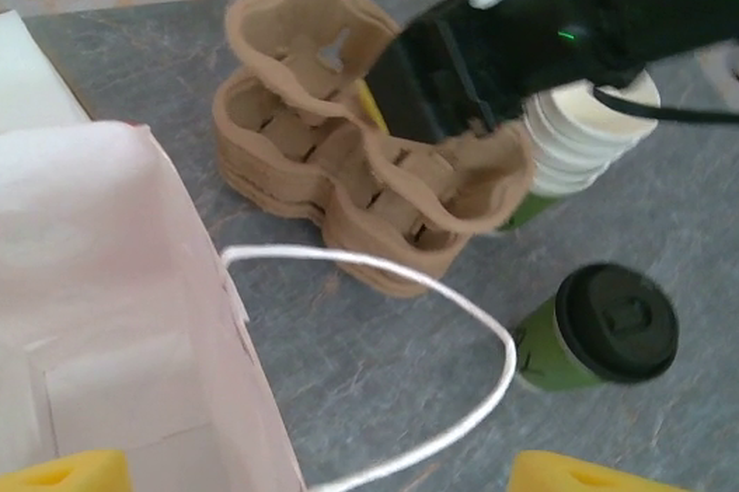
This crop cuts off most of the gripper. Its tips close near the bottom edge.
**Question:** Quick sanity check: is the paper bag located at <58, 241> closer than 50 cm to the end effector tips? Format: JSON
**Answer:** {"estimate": true}

